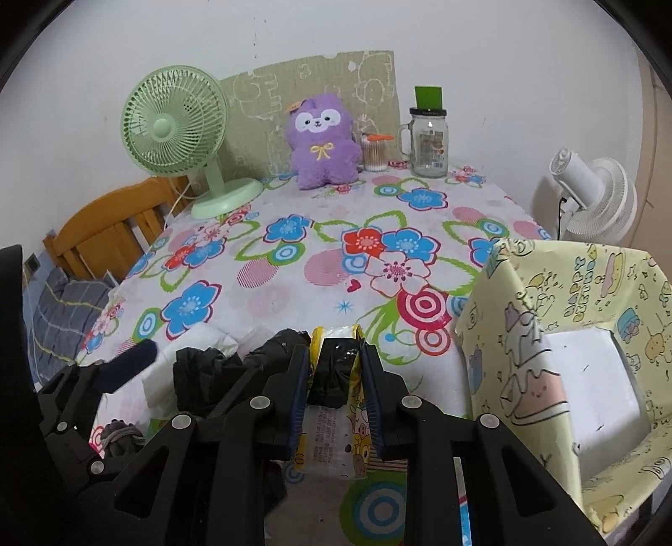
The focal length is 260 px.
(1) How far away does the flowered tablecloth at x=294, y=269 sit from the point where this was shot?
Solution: Somewhere near 0.293 m.
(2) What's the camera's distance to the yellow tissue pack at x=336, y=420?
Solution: About 0.094 m.
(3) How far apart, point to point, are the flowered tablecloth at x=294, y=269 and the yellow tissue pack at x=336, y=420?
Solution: Best guess: 0.217 m.
